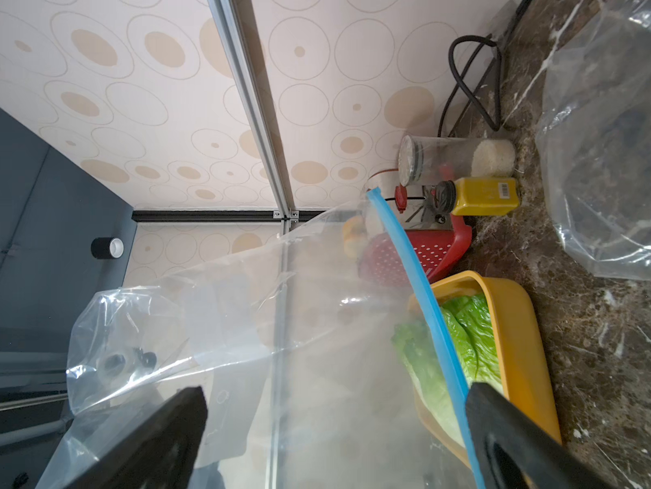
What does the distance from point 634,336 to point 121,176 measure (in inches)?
41.37

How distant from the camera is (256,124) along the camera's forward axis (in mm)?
570

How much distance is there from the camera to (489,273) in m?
0.447

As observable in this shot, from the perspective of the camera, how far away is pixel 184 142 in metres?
0.669

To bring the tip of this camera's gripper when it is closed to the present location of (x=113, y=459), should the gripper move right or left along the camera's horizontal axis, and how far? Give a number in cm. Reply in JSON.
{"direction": "left", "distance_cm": 5.4}

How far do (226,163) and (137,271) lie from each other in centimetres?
49.6

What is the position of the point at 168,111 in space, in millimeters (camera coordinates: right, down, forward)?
(-328, -260, 584)

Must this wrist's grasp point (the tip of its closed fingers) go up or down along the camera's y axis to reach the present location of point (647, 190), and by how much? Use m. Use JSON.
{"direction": "up", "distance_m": 0.093}

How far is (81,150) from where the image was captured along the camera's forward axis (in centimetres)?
69.4

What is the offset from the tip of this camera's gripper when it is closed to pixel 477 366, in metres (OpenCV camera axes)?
(0.189, 0.094, 0.244)

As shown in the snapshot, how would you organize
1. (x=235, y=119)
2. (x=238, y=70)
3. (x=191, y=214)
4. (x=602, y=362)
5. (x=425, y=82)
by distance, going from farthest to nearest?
(x=191, y=214) → (x=235, y=119) → (x=425, y=82) → (x=238, y=70) → (x=602, y=362)

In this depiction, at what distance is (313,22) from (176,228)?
2.614 feet

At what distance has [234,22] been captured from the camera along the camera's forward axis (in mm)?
393

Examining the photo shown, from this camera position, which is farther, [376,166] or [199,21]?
[376,166]

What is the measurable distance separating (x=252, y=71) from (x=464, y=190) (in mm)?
397

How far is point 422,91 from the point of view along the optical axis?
542mm

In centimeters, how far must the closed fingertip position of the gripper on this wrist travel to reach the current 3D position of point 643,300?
30.1

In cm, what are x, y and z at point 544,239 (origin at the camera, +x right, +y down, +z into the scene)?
(27.5, -0.6, 33.2)

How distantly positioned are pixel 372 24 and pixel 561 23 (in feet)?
0.827

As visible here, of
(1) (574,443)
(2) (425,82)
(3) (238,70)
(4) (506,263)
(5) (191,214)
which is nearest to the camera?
(1) (574,443)

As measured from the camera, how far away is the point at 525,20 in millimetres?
364

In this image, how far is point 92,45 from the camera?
463 millimetres

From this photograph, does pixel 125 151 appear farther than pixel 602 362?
Yes

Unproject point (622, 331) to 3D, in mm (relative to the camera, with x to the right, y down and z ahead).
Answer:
(276, 75, 242)

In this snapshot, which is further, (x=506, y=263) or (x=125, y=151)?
(x=125, y=151)

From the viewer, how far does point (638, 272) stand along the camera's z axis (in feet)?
0.746

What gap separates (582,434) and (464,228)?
0.948 ft
